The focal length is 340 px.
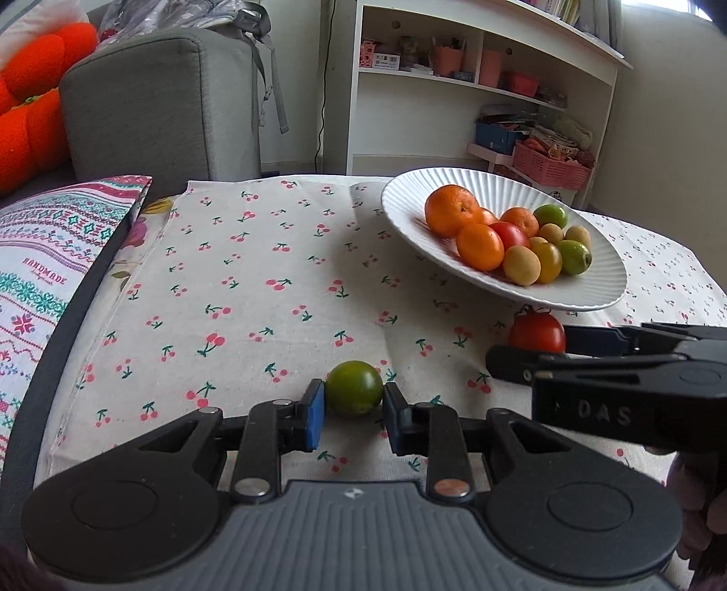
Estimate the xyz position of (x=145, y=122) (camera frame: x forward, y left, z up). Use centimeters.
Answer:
(26.3, 21.7, 19.6)

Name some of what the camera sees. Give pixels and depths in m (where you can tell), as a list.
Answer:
- small green tomato (355, 394): 0.142 m
- cherry-print tablecloth (255, 282): 0.227 m
- patterned cushion (40, 272)

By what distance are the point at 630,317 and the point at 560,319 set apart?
0.10 metres

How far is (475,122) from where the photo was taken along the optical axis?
119.1 centimetres

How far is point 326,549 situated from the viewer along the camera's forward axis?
0.147 ft

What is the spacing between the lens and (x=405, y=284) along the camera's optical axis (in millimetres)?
234

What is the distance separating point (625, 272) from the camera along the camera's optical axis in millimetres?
199

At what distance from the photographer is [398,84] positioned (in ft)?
3.40

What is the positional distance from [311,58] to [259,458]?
118.7 centimetres

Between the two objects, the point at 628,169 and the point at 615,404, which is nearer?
the point at 615,404

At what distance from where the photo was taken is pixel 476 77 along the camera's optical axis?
893 mm

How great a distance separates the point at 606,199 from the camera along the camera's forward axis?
1.01 meters

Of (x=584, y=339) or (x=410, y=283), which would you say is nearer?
(x=584, y=339)

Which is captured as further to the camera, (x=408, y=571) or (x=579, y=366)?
(x=579, y=366)

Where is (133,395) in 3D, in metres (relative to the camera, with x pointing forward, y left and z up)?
(0.152, 0.119, -0.045)

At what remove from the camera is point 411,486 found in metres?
0.06

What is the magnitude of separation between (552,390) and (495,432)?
38mm

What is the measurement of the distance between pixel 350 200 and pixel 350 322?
0.557 feet
